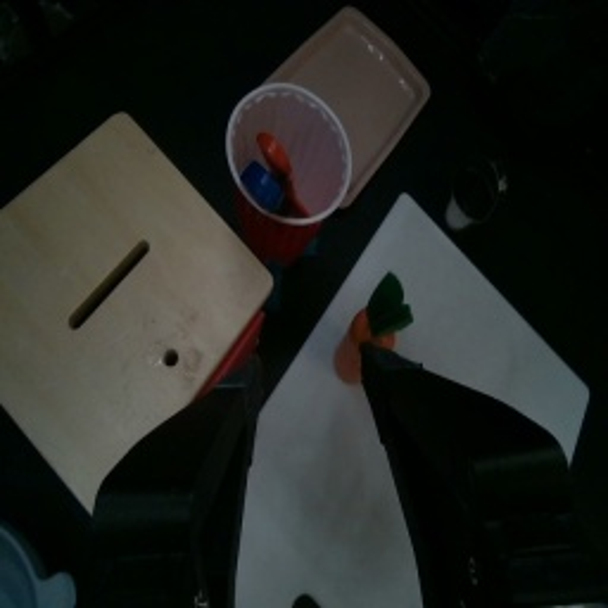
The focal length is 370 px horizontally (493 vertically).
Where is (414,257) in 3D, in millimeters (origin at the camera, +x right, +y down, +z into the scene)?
(127, -43, 434)

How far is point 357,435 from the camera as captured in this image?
0.35m

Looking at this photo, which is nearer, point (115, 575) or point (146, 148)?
point (115, 575)

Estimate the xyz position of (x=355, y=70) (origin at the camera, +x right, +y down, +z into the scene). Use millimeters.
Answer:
(67, -238, 496)

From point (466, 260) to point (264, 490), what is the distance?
0.31 m

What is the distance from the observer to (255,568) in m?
0.30

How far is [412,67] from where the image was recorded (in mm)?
508

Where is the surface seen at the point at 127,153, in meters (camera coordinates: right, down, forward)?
(-0.125, -0.081, 0.260)

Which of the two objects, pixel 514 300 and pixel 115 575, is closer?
pixel 115 575

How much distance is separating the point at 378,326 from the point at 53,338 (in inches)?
8.32

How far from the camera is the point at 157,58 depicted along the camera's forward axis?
0.43 metres

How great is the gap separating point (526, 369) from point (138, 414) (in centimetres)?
40.9

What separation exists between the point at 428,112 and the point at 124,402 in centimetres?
46.7

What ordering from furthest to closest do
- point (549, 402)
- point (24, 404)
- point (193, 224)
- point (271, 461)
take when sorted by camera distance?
point (549, 402) > point (271, 461) > point (193, 224) > point (24, 404)

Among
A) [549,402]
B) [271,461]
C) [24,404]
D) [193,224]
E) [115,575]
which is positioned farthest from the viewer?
[549,402]

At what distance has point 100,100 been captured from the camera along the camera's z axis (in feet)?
1.32

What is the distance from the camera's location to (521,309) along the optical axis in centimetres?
44.9

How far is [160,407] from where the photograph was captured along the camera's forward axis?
21.7 cm

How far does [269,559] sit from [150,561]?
266mm

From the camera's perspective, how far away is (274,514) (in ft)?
1.04

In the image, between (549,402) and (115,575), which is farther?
(549,402)

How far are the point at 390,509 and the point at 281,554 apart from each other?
105mm

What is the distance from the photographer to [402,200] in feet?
1.48
